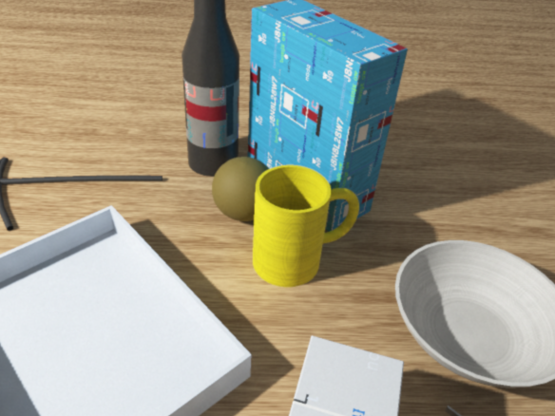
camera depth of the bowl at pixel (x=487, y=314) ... 46.6 cm.
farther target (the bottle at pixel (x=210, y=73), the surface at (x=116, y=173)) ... The surface at (x=116, y=173).
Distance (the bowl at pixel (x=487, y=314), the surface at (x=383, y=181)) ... 20.1 cm.
